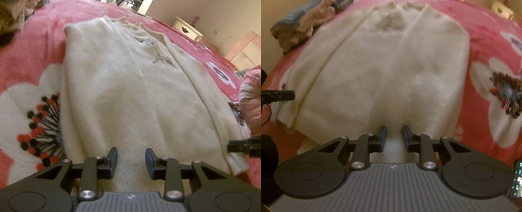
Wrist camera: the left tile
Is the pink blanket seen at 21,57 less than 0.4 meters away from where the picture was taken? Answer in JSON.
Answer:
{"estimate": true}
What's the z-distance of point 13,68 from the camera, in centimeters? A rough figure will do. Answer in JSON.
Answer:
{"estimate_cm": 17}
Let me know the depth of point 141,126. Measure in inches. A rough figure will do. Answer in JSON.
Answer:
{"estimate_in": 7}
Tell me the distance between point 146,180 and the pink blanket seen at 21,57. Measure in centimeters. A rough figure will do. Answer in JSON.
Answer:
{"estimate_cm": 27}
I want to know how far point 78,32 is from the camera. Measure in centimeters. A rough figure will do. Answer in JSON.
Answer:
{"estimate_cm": 24}
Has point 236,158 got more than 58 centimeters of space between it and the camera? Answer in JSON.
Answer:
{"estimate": false}
